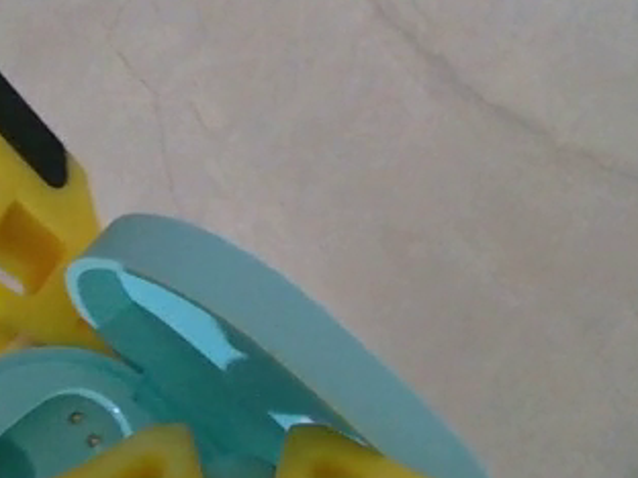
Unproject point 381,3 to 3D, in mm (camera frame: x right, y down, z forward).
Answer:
(30, -115, 387)

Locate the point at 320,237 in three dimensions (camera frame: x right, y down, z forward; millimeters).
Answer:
(0, -1, 355)

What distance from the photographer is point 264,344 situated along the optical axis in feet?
0.264

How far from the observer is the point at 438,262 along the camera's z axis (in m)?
0.366

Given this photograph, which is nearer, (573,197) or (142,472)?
(142,472)

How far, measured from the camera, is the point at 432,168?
375 millimetres

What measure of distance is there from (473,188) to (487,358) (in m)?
0.076

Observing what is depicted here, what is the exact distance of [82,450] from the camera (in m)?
0.105

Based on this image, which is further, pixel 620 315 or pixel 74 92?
pixel 620 315

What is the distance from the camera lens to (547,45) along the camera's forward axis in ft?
1.324

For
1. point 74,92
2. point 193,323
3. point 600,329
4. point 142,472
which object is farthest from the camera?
point 600,329

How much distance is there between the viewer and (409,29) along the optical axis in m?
0.388

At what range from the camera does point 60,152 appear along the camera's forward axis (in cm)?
10.7

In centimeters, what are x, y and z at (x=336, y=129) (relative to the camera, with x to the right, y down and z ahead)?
(0.7, -5.0, 36.8)

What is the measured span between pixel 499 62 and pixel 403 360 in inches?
6.01

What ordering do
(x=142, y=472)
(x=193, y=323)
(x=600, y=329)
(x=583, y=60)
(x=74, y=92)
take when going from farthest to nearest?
(x=583, y=60) > (x=600, y=329) > (x=74, y=92) > (x=193, y=323) > (x=142, y=472)

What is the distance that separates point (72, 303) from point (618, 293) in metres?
0.328

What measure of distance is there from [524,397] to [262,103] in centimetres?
17.1

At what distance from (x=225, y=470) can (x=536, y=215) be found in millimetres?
316

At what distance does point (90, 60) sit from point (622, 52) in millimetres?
261

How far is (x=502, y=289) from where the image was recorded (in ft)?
1.213

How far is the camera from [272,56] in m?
0.368

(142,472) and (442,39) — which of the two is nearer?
(142,472)
